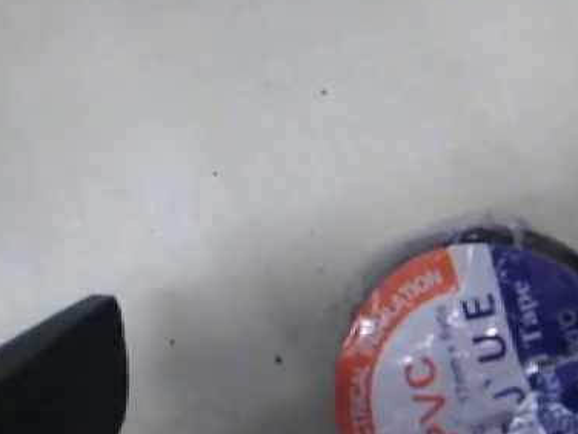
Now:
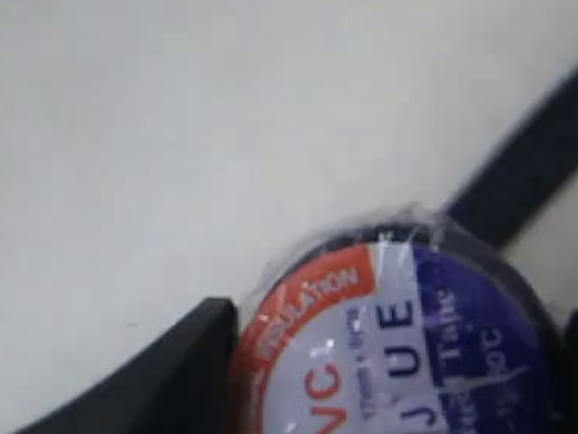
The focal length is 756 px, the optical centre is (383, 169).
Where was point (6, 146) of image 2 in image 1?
[104, 93]
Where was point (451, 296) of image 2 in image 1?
moved
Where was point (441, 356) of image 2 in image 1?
on the gripper
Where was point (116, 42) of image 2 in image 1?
out of view
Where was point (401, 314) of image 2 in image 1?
moved
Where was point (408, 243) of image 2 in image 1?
moved
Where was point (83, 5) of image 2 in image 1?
out of view
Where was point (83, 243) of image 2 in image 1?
[211, 240]
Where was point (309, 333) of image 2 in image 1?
moved
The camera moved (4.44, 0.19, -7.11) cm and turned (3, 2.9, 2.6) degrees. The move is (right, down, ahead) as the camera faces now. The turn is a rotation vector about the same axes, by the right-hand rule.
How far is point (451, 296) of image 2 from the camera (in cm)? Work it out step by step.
In image 1: it moved, so can't triangulate
Depth by eye: about 10.9 cm
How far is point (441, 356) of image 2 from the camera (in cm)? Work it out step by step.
In image 1: it moves with the camera, so can't triangulate
Depth by eye: about 9.7 cm
